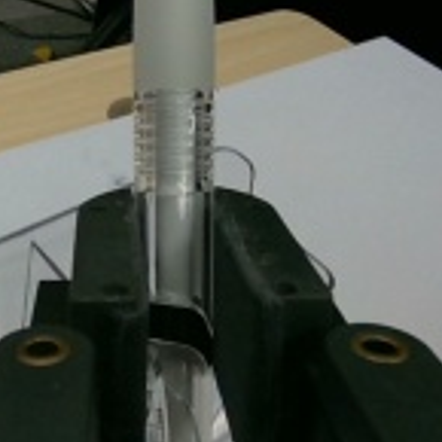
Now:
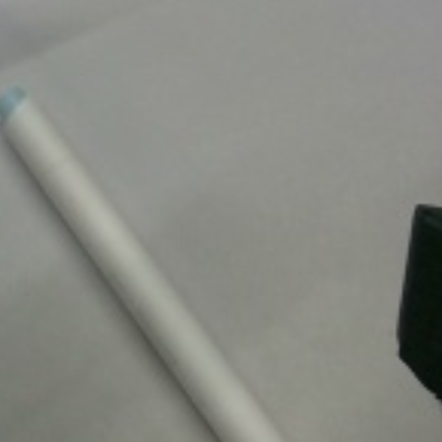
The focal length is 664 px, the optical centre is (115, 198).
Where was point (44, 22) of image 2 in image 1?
hidden
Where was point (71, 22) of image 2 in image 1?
hidden
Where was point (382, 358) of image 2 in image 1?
out of view
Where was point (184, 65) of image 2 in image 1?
out of view
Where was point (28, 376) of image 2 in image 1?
out of view
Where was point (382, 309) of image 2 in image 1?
out of view
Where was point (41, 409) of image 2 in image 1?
out of view
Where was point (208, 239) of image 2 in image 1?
out of view
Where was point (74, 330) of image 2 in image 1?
out of view
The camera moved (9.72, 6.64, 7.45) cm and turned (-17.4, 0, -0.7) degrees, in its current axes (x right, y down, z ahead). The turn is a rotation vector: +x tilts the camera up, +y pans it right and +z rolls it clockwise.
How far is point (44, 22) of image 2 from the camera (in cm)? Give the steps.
In image 1: hidden, so can't triangulate
Depth by eye ≈ 21.8 cm
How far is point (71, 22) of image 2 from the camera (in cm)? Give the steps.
In image 1: hidden, so can't triangulate
Depth by eye ≈ 22.0 cm
